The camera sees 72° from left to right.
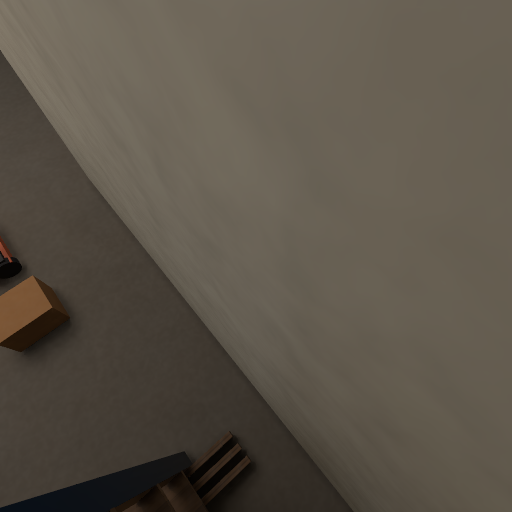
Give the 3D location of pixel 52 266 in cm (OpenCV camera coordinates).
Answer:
(-166.1, 8.6, 287.8)

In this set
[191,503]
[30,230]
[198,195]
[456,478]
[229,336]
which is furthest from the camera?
[30,230]

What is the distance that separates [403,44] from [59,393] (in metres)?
2.905

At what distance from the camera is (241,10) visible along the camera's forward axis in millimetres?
206

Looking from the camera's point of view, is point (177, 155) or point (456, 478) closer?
point (456, 478)

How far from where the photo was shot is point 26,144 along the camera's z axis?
136.20 inches

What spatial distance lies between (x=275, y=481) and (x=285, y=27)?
2.540 meters

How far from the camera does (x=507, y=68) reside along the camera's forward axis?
0.119 meters

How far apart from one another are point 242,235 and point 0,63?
16.504ft

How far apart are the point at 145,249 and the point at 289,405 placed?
1.975 metres

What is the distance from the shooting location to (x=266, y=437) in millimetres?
2316

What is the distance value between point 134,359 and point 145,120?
7.711 ft

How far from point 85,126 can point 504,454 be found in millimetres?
1252

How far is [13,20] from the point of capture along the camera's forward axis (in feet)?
3.149

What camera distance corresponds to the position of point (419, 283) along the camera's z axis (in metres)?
0.230

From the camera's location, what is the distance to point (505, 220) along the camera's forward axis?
0.153 m

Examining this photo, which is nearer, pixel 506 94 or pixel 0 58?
pixel 506 94

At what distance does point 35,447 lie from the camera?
7.567ft

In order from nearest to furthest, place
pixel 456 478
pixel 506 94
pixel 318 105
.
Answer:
pixel 506 94
pixel 318 105
pixel 456 478

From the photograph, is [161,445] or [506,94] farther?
[161,445]

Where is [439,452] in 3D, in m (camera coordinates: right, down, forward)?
(0.201, 0.216, 0.387)

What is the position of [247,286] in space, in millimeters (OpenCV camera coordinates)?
(-16, 56, 652)

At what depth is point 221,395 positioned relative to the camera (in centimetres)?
243.2
